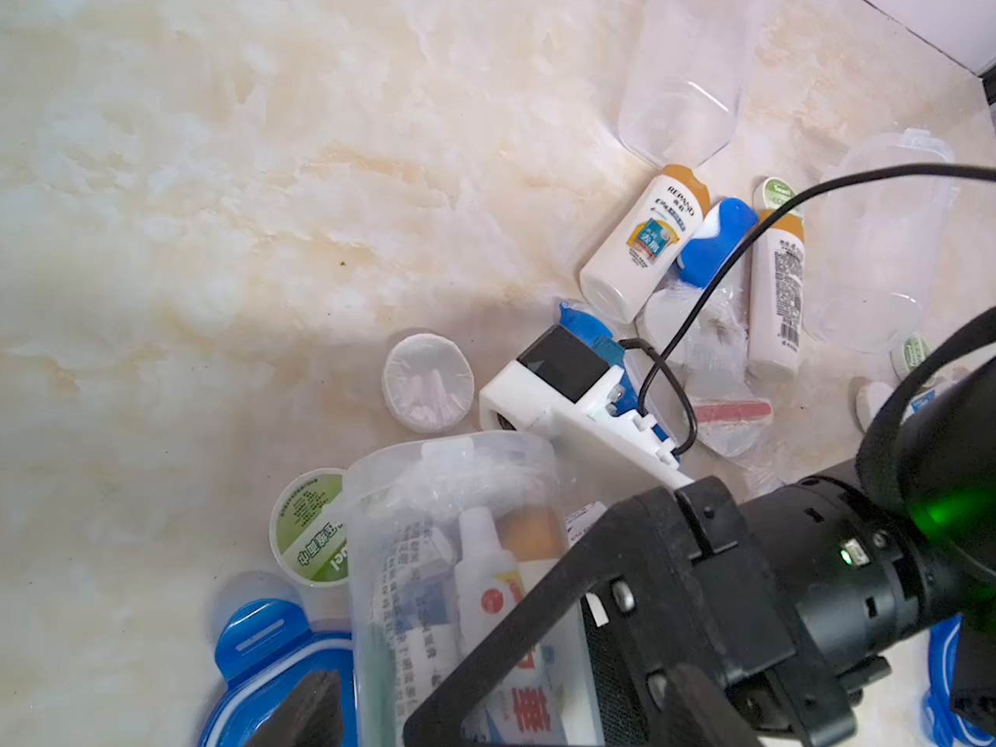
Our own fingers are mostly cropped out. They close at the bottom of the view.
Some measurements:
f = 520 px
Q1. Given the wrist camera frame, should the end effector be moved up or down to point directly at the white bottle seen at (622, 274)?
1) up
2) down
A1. 1

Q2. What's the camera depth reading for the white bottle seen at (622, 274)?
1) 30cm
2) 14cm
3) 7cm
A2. 1

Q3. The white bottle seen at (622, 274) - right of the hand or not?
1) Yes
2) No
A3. 1

